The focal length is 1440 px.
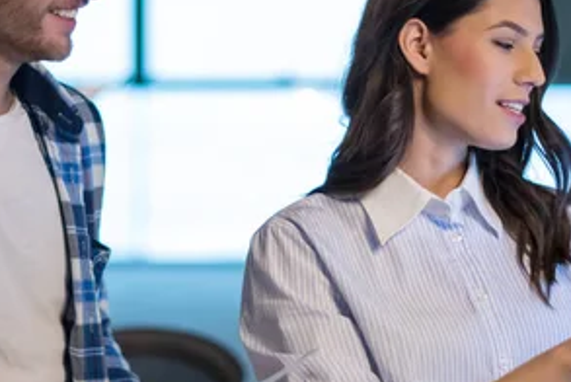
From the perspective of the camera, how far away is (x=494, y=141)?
1729 mm

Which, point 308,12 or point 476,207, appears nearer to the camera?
point 476,207

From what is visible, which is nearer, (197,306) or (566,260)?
(566,260)

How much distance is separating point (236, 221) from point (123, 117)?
113 centimetres

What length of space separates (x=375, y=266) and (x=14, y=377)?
46 cm

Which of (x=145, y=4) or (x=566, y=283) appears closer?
(x=566, y=283)

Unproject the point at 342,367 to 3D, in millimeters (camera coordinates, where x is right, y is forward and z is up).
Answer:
(62, 1607, -195)

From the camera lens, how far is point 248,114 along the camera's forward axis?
35.1 ft

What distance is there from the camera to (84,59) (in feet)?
35.6

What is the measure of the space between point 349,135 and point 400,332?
11.6 inches

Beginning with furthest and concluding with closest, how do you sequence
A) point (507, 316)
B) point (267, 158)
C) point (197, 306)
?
point (267, 158) → point (197, 306) → point (507, 316)

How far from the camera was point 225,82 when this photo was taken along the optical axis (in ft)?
35.2

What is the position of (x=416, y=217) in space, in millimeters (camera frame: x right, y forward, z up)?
(158, 1762, -32)

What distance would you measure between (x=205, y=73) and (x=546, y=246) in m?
9.19

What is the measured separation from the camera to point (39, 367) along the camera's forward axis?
5.10 ft

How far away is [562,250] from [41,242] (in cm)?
64

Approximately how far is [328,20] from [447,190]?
363 inches

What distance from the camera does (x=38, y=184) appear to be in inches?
63.6

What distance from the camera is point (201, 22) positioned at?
10915mm

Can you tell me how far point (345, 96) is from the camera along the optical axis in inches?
74.1

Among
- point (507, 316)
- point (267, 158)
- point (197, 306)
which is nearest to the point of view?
point (507, 316)

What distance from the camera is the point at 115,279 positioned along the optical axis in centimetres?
995

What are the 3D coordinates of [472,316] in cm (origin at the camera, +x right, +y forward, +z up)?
(22, 169, -15)
